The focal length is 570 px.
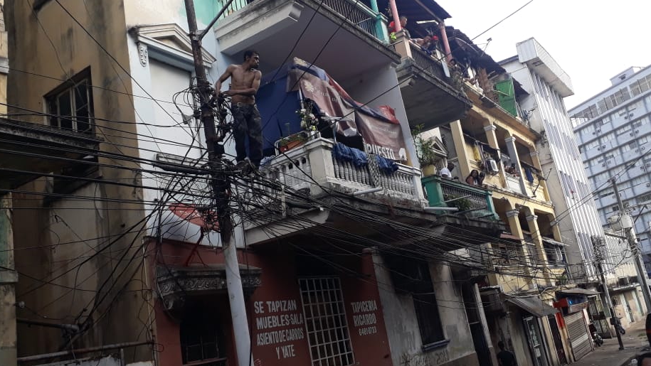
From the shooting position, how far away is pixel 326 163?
10.3 metres

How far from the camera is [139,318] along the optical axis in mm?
8431

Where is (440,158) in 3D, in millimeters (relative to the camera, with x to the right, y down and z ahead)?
(3982, -866, 19873)

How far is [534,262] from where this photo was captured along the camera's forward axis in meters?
24.4

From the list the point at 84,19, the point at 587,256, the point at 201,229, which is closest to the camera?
the point at 201,229

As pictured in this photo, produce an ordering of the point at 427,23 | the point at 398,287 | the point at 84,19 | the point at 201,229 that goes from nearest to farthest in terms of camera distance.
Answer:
the point at 201,229
the point at 84,19
the point at 398,287
the point at 427,23

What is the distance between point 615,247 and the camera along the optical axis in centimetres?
4068

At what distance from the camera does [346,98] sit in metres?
12.1

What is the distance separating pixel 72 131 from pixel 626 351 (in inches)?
975

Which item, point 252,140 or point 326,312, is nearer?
point 252,140

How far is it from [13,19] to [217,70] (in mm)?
4402

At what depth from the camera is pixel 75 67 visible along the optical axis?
10.5 metres

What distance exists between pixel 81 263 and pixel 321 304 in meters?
4.72

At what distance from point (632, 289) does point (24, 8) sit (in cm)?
4469

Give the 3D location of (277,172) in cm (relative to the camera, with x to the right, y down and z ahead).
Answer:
(-89, -20, 1055)

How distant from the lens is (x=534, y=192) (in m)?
27.8

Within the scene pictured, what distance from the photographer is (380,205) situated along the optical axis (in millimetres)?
11220

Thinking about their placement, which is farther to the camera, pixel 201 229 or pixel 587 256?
pixel 587 256

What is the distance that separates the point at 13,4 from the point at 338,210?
26.6ft

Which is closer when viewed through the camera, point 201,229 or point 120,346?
point 120,346

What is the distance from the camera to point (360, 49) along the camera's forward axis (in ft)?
45.4

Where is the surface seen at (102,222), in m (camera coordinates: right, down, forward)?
(-3.60, 0.64, 9.33)

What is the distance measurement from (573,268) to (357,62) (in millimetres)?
21012
